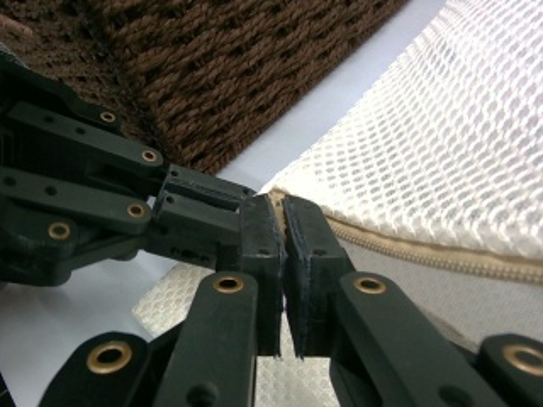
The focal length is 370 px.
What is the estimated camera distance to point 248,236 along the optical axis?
0.081 m

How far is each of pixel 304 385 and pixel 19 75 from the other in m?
0.130

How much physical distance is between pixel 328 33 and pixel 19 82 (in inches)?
6.06

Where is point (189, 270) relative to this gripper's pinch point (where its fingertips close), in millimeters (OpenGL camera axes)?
(-31, -19, -24)

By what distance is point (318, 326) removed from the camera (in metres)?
0.076

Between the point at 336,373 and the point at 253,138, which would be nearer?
the point at 336,373

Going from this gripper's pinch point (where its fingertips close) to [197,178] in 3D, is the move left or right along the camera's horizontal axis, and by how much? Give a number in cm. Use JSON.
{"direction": "left", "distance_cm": 2.5}

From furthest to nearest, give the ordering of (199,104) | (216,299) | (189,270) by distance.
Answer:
(199,104)
(189,270)
(216,299)

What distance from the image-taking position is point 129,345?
5.6cm

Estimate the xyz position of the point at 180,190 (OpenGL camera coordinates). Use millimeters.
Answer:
(-30, 4, -119)

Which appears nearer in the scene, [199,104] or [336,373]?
[336,373]

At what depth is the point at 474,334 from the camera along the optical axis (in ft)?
0.398

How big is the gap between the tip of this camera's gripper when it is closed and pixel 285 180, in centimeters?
1.4

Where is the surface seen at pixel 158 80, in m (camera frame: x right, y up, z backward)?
(-0.046, 0.050, -0.145)

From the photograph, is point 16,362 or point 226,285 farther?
point 16,362

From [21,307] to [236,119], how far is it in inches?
5.45

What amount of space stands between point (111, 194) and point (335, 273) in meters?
0.067

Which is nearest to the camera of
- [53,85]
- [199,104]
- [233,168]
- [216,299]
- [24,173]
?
[216,299]

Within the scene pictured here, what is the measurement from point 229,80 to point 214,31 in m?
0.023

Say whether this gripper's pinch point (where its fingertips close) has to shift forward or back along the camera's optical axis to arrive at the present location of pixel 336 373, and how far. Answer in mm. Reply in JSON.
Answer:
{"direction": "back", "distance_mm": 41}

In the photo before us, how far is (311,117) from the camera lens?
0.679 feet

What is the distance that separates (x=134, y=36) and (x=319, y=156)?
0.267 ft

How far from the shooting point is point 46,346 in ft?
0.500

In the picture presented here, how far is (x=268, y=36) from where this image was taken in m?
0.175

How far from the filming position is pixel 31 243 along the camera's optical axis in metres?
0.083

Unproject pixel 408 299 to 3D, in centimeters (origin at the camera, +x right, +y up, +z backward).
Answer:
(2.3, -1.7, -6.6)

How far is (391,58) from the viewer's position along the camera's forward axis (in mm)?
222
